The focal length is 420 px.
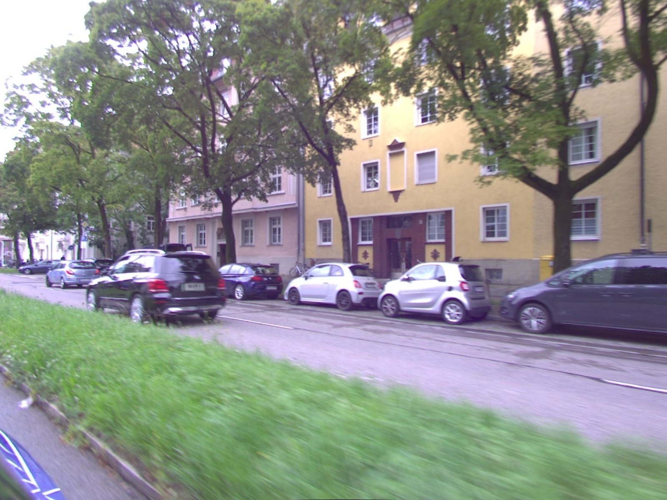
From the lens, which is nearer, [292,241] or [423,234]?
[423,234]

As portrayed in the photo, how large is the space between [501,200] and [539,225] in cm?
204

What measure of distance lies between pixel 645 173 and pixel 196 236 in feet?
107

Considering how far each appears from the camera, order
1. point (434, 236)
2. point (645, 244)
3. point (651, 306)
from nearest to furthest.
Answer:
point (651, 306), point (645, 244), point (434, 236)

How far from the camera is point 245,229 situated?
3282 cm

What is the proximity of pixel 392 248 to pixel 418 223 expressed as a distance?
2.52m

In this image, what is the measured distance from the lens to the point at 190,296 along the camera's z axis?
7908 mm

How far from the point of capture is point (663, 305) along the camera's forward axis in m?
7.28

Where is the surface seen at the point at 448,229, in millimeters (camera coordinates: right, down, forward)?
(5822, -1016, 20867)

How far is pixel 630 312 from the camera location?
7577mm

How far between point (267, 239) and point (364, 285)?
1880cm

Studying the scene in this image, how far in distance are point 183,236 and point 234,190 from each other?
1901cm

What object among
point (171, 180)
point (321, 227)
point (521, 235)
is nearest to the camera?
point (521, 235)

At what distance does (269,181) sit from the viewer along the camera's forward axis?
82.4 ft

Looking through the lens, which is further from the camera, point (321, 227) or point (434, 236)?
point (321, 227)

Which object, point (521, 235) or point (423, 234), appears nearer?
point (521, 235)

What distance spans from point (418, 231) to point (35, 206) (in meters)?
35.2

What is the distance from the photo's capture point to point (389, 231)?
23.5 metres

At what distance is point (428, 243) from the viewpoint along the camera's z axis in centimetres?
2166

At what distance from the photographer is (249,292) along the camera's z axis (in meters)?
8.97

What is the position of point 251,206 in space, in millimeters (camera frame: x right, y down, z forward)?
(-6058, -3137, 30990)

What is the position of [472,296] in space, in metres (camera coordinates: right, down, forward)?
(3.38, 1.10, 10.02)

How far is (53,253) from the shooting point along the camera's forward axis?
6682 cm
